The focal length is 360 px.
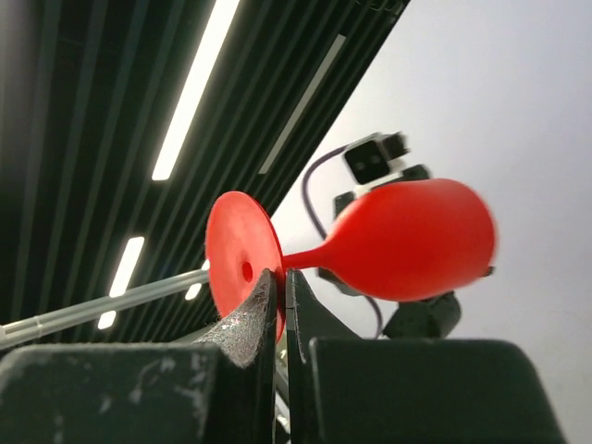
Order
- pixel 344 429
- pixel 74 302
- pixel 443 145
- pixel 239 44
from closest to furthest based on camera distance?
pixel 344 429 → pixel 443 145 → pixel 239 44 → pixel 74 302

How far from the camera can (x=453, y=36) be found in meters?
0.648

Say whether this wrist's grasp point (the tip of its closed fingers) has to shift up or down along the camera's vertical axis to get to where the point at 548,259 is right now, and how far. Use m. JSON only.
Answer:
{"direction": "down", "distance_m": 0.038}

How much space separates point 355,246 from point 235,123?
228.5 cm

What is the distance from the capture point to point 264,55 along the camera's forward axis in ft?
6.740

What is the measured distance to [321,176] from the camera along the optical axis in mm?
894

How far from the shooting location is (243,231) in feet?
0.556

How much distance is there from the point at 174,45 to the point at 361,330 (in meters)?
1.552

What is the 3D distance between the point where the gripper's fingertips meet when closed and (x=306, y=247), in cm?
80.5

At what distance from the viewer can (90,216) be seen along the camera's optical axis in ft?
6.885

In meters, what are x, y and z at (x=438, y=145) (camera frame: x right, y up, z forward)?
(0.276, 0.153, 0.696)

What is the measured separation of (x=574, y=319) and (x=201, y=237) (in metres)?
2.758

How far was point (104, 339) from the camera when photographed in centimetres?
315.7

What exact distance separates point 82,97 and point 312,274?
1.356 meters

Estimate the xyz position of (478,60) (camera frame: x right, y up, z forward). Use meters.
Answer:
(0.320, 0.288, 0.629)

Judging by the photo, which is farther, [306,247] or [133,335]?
[133,335]

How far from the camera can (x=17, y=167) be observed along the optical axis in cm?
164.3

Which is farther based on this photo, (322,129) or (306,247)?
(322,129)

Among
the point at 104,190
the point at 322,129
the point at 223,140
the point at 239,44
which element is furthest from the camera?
the point at 322,129

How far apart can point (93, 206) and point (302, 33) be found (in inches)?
61.56

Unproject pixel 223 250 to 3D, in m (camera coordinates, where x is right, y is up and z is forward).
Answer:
(-0.037, -0.013, 0.187)

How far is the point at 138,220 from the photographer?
239.7 centimetres

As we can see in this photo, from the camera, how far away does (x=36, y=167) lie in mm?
1699

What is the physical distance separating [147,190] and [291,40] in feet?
4.110

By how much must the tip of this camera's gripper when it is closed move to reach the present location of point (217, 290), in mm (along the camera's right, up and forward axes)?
(-39, -16, 50)

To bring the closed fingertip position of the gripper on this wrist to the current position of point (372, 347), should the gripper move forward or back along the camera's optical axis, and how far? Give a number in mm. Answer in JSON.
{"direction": "back", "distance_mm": 115}
